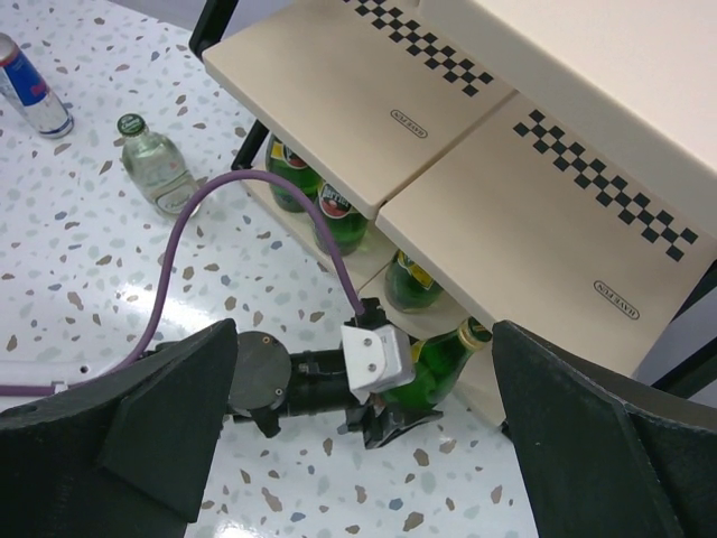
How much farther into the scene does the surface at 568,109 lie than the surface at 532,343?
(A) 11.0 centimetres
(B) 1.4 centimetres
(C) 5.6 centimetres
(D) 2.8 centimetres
C
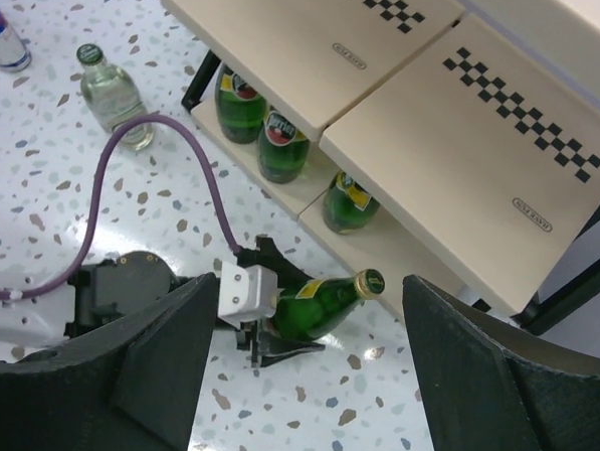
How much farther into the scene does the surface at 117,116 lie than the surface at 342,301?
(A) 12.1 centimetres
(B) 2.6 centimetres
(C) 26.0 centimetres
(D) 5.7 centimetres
A
